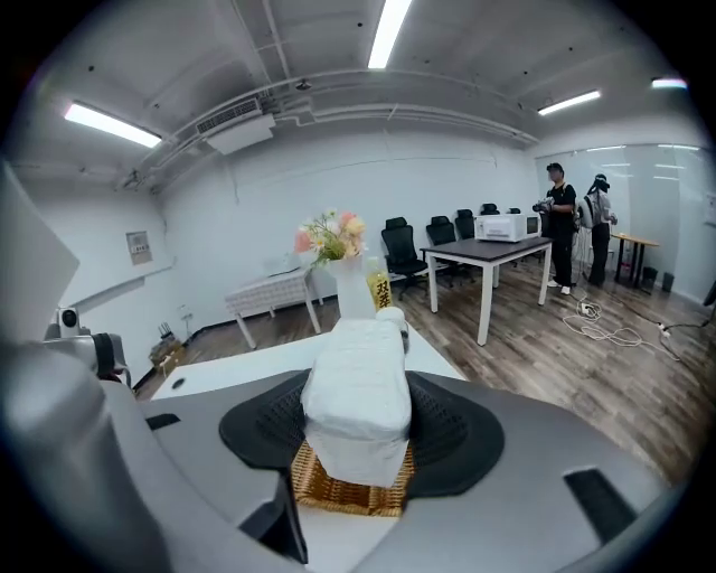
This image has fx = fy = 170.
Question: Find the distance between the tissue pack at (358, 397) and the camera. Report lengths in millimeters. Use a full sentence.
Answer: The tissue pack at (358, 397) appears at a camera distance of 71 millimeters.

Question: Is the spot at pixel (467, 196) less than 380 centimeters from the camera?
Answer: yep

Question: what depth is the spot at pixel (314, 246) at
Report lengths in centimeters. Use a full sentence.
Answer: From where the picture was taken, the spot at pixel (314, 246) is about 28.1 centimeters away.

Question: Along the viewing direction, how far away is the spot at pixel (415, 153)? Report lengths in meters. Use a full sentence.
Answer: The distance between the lens and the spot at pixel (415, 153) is 2.267 meters.

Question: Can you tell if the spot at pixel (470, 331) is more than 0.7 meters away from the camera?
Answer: yep

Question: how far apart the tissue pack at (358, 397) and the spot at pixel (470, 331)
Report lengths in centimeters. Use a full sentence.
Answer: The segment joining the tissue pack at (358, 397) and the spot at pixel (470, 331) has a length of 167.0 centimeters.

